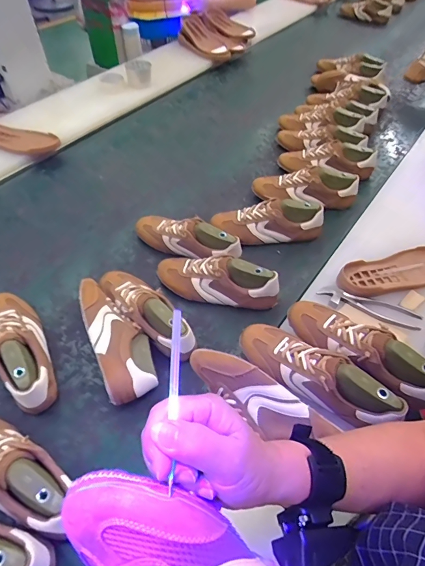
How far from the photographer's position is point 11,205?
954 mm

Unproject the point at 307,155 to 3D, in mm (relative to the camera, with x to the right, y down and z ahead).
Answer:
(279, -374, 1071)

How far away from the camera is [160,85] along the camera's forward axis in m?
1.396

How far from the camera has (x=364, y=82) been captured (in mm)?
1276

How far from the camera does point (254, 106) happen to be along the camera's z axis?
1.398 metres

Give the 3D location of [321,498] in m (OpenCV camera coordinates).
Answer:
(0.087, 0.171, 0.292)

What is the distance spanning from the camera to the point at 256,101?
1411 millimetres

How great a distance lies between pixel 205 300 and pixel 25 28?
3.603 ft

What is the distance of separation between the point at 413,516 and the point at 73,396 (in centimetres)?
56.4

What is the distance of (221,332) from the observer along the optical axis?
74.8cm

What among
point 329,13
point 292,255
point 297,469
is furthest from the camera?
point 329,13

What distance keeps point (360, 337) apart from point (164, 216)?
22.19 inches

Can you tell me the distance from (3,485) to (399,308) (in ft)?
2.342

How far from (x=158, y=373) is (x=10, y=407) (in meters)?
0.257

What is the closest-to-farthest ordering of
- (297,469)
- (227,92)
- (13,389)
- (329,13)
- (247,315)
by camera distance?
(297,469) < (13,389) < (247,315) < (227,92) < (329,13)

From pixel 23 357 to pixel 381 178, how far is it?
1032 millimetres

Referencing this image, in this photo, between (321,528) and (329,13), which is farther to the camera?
(329,13)

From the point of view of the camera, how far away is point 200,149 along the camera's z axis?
3.938ft

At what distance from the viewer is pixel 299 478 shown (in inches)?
11.12

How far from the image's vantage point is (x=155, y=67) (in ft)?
4.522

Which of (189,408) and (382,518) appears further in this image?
(382,518)

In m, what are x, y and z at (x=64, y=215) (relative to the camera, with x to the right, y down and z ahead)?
(-0.383, -0.175, 0.957)
